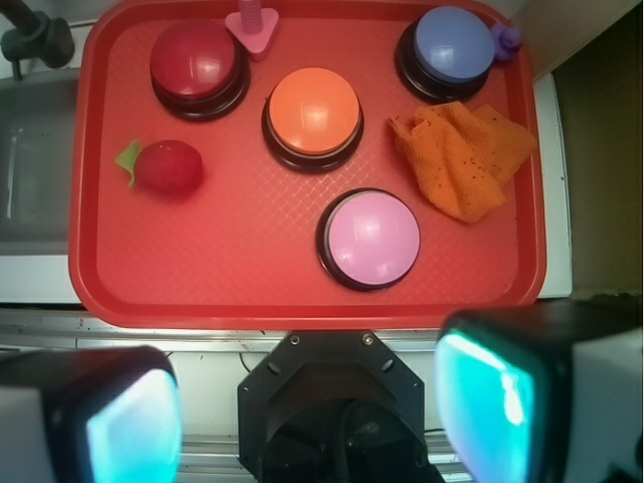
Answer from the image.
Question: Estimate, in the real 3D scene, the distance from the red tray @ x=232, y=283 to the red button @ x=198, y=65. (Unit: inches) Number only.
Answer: 7.0

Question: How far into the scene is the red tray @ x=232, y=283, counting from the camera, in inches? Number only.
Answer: 11.0

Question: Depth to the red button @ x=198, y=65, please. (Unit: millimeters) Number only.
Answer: 256

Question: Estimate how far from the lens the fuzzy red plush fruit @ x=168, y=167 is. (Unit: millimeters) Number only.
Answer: 244

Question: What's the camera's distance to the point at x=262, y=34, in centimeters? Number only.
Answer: 28.1

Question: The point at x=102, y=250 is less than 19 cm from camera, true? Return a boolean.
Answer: false

